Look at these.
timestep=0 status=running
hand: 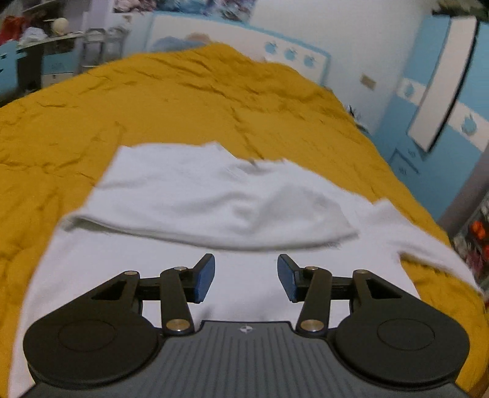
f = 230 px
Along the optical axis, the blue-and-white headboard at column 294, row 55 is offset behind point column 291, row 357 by 143.0 cm.
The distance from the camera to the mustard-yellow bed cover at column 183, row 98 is 72.2 cm.
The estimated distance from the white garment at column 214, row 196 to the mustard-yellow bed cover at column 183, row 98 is 56.9 cm.
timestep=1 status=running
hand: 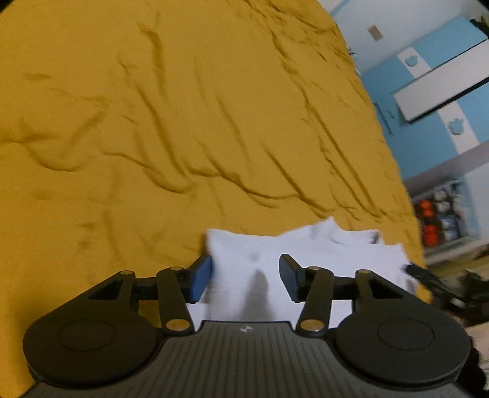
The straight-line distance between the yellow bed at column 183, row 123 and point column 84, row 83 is 10.5 cm.
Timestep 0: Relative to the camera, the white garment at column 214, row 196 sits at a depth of 32.7 cm.
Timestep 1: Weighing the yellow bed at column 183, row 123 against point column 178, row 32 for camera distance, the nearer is the yellow bed at column 183, row 123.
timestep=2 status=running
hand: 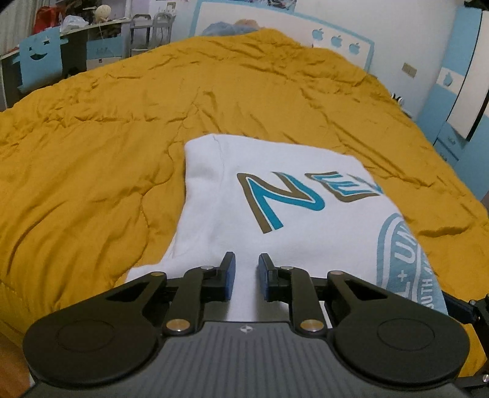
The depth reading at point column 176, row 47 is 84.5 cm.
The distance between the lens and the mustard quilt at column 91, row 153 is 25.2 cm.
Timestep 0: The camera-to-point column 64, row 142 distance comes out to 33.4 cm.
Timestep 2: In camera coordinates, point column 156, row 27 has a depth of 126.5 cm.
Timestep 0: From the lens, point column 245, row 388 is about 4.2 cm away.
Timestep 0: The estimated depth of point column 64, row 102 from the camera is 47.9 cm.
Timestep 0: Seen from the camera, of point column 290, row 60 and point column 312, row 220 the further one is point column 290, row 60.
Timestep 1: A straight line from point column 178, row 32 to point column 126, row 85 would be 15.3 cm long.
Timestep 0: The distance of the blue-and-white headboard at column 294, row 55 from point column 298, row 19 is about 33.8 cm.
